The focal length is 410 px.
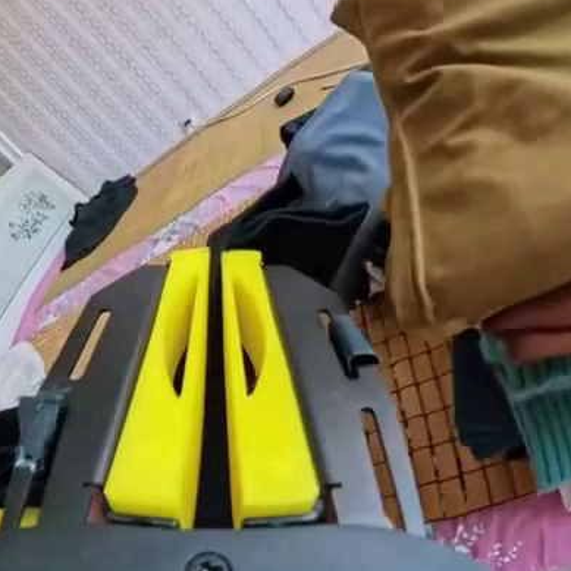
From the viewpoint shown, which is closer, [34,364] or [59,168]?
[34,364]

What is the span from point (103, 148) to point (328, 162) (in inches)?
80.78

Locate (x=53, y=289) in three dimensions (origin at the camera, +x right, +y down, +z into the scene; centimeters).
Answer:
(-108.5, 3.5, 173.3)

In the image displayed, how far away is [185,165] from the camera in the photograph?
5.832 ft

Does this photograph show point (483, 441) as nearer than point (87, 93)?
Yes

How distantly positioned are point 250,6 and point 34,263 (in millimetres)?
1702

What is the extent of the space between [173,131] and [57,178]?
80.7 cm

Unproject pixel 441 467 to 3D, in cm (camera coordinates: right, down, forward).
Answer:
(17.9, 20.3, 43.1)

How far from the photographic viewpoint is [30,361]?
4.024ft

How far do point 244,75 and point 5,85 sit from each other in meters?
1.397

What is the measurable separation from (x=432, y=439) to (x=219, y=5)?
78.32 inches

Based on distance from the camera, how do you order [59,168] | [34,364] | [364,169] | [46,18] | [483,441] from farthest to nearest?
[59,168]
[46,18]
[34,364]
[364,169]
[483,441]

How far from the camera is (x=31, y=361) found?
1.224 meters

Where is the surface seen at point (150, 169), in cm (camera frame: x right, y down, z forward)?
(-72.9, -63.3, 209.8)

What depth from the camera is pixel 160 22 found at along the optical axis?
1.702 m

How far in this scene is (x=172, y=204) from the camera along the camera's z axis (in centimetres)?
151.7

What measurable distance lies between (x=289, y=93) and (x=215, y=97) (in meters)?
0.696

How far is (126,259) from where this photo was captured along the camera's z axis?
141.4 centimetres

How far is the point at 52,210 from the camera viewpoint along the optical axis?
6.855ft

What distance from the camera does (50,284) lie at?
5.962 ft

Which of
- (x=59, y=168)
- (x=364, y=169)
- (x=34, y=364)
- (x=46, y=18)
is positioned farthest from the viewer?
(x=59, y=168)

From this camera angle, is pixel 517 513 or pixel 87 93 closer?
pixel 517 513

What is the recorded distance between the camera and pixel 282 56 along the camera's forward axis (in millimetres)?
1882
